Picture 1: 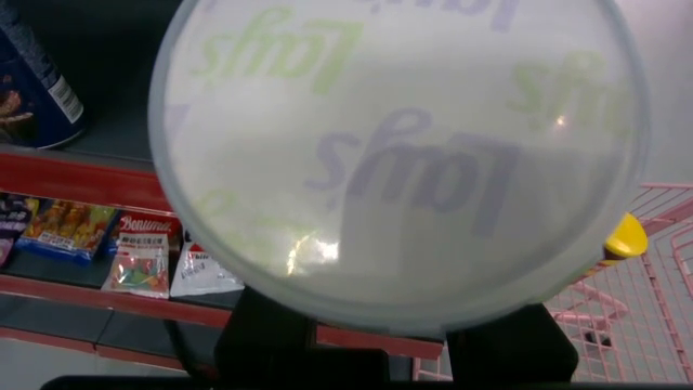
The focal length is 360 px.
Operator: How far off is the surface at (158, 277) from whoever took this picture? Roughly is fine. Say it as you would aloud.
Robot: Six hundred seventy-one millimetres
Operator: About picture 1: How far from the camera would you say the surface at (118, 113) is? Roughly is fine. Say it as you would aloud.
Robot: Three hundred thirty-seven millimetres
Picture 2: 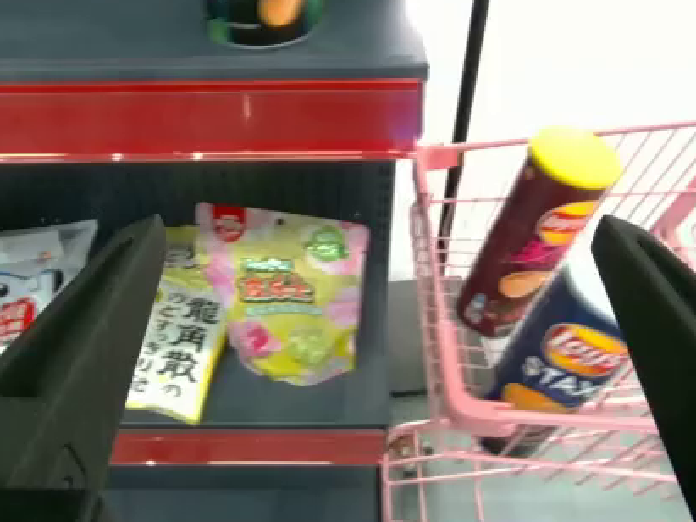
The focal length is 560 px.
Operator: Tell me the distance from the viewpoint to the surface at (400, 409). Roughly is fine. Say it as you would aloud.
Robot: One thousand one hundred thirty-two millimetres
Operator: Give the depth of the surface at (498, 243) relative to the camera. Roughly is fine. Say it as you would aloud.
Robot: Four hundred eighty-two millimetres
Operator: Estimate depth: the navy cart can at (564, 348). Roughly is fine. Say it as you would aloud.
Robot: Three hundred sixty-four millimetres
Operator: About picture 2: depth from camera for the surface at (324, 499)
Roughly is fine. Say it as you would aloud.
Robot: Nine hundred twenty-three millimetres
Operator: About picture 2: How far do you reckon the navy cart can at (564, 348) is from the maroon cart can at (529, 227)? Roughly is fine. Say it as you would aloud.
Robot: One hundred twenty-three millimetres
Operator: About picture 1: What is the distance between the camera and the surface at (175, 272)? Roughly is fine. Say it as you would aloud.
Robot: Six hundred seventy-five millimetres
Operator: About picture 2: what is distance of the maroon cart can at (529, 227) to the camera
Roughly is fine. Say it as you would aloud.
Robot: Four hundred fifty-five millimetres
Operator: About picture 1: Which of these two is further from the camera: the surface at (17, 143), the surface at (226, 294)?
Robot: The surface at (226, 294)
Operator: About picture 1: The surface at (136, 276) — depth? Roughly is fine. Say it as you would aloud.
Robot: Six hundred seventy-two millimetres
